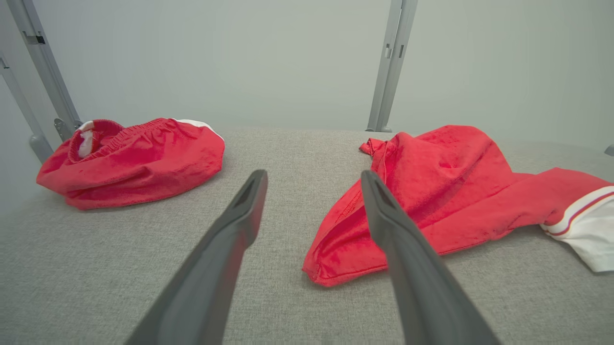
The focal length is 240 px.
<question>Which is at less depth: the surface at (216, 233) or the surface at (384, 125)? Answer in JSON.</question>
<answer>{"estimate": "surface at (216, 233)"}</answer>
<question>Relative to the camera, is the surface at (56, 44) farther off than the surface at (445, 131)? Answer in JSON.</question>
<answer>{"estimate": true}</answer>
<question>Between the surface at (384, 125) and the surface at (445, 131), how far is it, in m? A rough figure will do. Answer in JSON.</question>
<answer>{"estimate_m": 0.49}</answer>
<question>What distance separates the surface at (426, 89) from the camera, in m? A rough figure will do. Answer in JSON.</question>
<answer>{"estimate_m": 0.75}</answer>
